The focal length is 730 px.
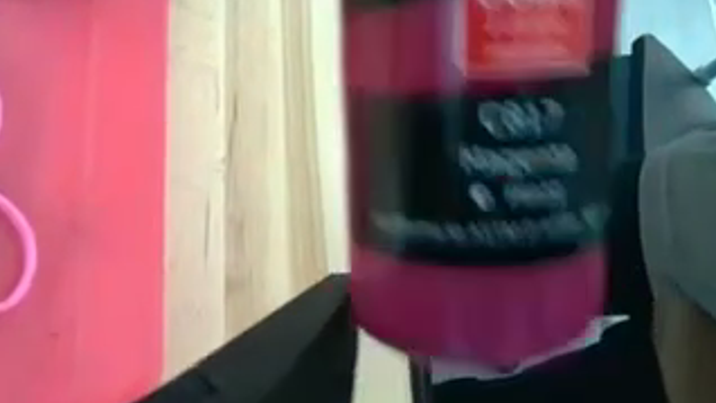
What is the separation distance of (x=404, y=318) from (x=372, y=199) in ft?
0.047

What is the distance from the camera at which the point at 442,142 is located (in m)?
0.076

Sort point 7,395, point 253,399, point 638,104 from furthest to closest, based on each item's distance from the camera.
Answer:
point 638,104
point 7,395
point 253,399

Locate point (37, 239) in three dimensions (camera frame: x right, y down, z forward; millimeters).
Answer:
(-149, 18, 364)

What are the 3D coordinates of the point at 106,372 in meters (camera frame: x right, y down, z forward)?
(-0.110, 0.076, 0.342)

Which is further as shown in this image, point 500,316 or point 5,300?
point 5,300

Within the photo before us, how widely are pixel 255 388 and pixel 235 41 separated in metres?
0.429

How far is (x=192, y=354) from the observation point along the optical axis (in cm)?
40.3

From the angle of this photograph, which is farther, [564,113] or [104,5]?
[104,5]

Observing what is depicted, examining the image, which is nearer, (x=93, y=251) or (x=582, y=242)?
(x=582, y=242)

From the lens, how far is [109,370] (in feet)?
1.116

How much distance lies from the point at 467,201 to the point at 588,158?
0.57 inches

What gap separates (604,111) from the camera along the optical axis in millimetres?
78

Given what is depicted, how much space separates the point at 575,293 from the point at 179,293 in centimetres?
34.7

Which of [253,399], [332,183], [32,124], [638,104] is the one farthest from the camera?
[638,104]

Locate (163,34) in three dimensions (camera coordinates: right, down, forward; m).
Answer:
(-0.093, -0.081, 0.363)

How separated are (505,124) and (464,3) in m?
0.013

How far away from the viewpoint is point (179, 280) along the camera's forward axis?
409 mm

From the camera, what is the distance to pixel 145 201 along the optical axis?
352mm

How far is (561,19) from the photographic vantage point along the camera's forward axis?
2.83 inches

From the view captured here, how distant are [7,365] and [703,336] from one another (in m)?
0.325

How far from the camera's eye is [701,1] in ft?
11.848

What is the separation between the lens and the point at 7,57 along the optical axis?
379 millimetres
